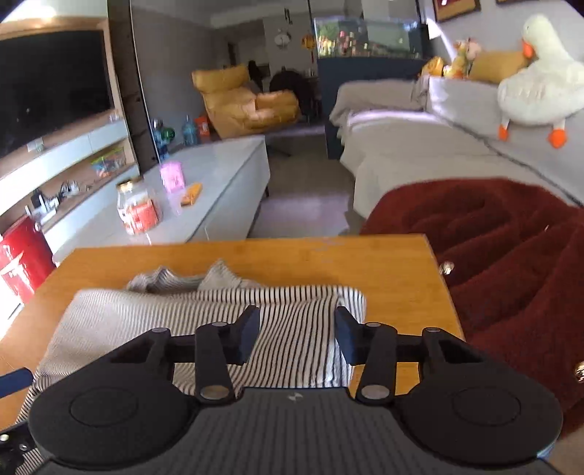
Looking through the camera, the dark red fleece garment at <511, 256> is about 0.8 ft away.
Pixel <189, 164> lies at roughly 3.9 ft from the camera.
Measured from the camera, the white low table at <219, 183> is 2.9 ft away.
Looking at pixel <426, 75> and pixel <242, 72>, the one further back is pixel <242, 72>.
